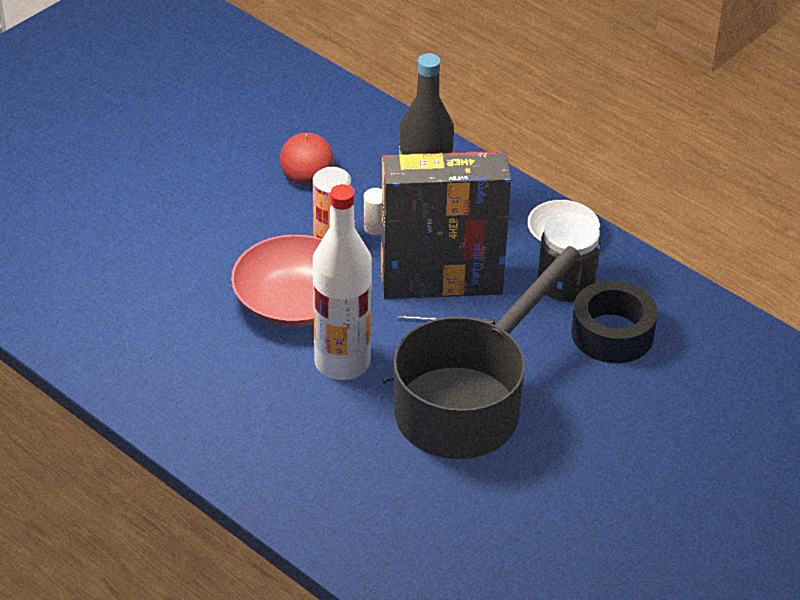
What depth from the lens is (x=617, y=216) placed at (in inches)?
153.21

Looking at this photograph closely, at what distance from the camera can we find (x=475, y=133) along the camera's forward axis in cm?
406.5

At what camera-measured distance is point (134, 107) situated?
3146mm

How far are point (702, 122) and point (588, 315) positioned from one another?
1.44m

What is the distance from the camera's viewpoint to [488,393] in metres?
2.71

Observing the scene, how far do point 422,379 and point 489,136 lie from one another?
1.41m

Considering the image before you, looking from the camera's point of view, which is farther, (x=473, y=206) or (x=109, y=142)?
(x=109, y=142)

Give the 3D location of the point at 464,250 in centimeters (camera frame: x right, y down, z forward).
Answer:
(8.9, -6.8, 279.2)

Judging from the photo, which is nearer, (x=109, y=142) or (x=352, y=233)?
(x=352, y=233)

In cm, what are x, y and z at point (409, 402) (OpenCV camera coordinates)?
(1.2, 13.1, 259.8)

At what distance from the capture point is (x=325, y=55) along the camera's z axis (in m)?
4.24

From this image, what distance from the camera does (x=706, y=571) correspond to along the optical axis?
8.221 ft

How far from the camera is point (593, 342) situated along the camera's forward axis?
2.75 metres

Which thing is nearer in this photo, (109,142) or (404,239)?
(404,239)

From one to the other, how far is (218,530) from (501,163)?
91.6 centimetres

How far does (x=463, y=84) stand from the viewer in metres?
4.18

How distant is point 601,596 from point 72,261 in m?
0.92
